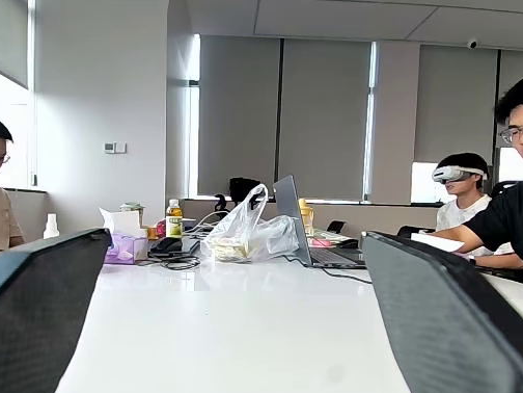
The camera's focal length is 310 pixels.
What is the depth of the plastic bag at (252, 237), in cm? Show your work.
True size ~ 17.2 cm
Edge pixels: (229, 214), (271, 257)
Apparent size = sqrt((271 - 229)**2 + (257 - 214)**2) = 60 px
Distance = focal length * true size / apparent size = 310 * 17.2 / 60 = 88.9 cm
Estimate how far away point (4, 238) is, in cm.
137.1
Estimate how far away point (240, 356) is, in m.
0.31
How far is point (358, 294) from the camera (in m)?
0.55
